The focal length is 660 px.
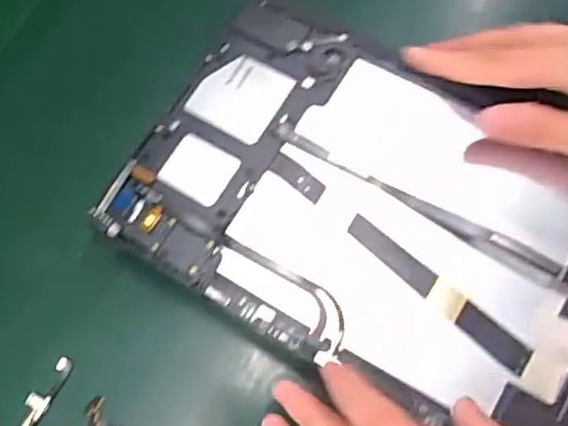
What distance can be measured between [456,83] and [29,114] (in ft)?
0.744

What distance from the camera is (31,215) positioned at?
0.348 meters

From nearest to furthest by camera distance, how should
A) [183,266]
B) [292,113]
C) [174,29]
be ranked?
[183,266], [292,113], [174,29]

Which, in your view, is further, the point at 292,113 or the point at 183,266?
the point at 292,113

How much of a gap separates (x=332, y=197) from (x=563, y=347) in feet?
0.474

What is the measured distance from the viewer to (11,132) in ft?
1.181

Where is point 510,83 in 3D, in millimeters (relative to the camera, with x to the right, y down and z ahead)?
(102, -59, 331)

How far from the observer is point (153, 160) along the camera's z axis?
1.061ft

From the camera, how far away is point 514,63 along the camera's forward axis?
12.91 inches

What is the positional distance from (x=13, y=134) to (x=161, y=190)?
0.359 feet

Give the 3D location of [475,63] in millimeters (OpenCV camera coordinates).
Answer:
(87, -69, 334)

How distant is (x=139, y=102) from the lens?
1.250ft

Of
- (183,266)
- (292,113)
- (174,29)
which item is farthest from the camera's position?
(174,29)

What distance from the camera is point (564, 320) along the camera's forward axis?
1.022 ft

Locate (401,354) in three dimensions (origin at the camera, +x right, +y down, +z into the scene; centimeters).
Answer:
(6.3, 7.8, 36.9)

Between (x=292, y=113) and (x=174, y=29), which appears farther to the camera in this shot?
(x=174, y=29)

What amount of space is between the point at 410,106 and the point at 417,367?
14.4 cm

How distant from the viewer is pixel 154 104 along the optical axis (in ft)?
1.253

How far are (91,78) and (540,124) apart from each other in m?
0.235

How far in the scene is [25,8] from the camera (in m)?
0.386

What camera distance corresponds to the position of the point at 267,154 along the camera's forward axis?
332 millimetres

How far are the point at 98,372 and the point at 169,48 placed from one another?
0.633ft
